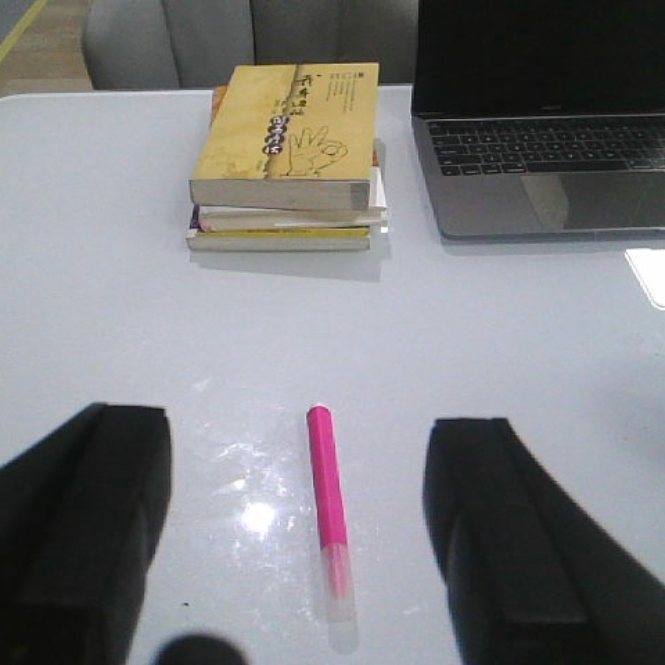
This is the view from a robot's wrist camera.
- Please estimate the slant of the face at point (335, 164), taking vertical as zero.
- 87°
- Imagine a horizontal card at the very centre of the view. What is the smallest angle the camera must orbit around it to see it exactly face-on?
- 44°
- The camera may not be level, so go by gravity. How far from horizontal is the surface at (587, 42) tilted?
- 82°
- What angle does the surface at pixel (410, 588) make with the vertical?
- 90°
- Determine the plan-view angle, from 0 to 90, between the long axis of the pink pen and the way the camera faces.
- 7°
